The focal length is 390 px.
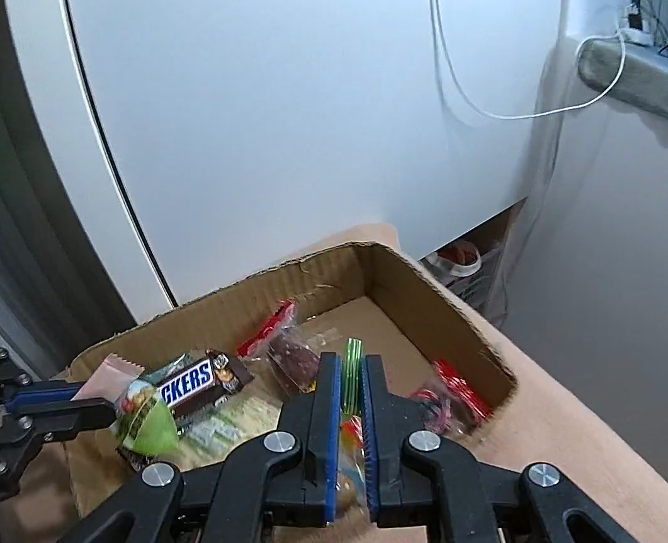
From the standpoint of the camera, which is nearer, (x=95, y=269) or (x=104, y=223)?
(x=104, y=223)

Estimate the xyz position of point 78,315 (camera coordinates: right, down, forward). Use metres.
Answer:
(-0.335, 0.058, 0.426)

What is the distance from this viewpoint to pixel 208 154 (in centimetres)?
29.2

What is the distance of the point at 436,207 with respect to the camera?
515 mm

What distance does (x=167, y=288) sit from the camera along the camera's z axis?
34.1cm

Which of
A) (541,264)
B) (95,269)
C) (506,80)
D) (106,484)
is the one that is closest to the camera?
(106,484)

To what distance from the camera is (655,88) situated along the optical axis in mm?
359

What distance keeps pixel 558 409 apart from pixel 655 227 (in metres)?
0.436

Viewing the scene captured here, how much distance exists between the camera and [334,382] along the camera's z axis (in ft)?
0.339

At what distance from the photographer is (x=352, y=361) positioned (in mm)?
123

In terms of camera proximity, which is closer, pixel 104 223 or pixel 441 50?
pixel 104 223

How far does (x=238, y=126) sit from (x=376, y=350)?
210 millimetres

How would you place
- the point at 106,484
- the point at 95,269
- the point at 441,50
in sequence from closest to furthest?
the point at 106,484 < the point at 441,50 < the point at 95,269

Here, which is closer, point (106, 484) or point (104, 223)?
point (106, 484)

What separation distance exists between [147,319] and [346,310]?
18.7cm

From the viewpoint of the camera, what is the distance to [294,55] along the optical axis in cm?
28.2

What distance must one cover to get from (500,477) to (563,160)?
654mm

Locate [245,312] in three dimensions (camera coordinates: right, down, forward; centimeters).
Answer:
(-6.6, 3.1, 28.5)

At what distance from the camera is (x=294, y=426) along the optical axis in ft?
0.281

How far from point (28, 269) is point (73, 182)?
222 mm

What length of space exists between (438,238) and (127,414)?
48.3 cm

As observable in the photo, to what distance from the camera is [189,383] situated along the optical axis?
8.33 inches

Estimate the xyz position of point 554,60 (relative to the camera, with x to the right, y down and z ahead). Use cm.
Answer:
(34.7, -33.4, 47.2)
